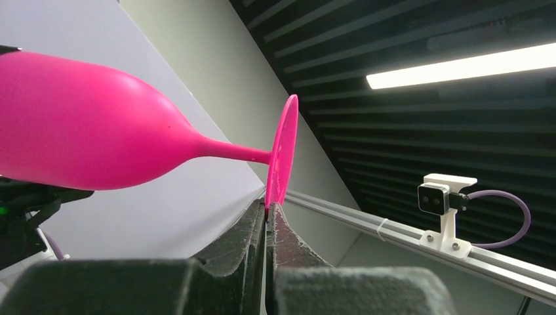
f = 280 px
need distance the spot at (x=157, y=186) to the spot at (x=250, y=296)
(Unit: meters) Answer in a sentence.
It's about 0.77 metres.

Which of these two is further from the camera: the spot at (x=404, y=50), the spot at (x=541, y=247)? Answer in a sentence.
It's the spot at (x=541, y=247).

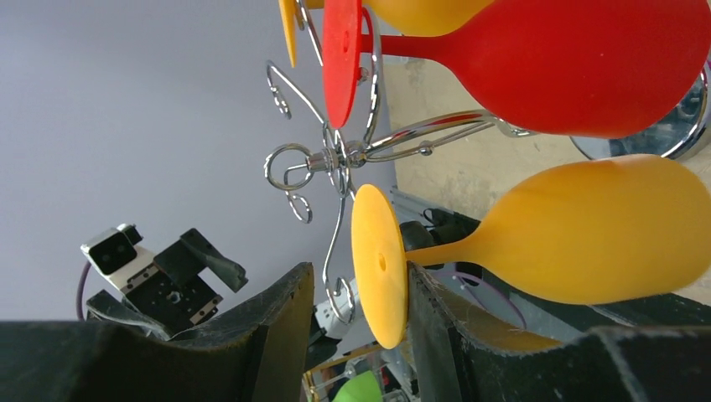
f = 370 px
need distance the spot at (x=163, y=154) to the spot at (x=291, y=333)
(Unit: meters) Answer in a sentence.
It's about 0.77 metres.

Which of these two is further from the camera: the spot at (x=121, y=142), the spot at (x=477, y=69)? Answer in a sentence.
It's the spot at (x=121, y=142).

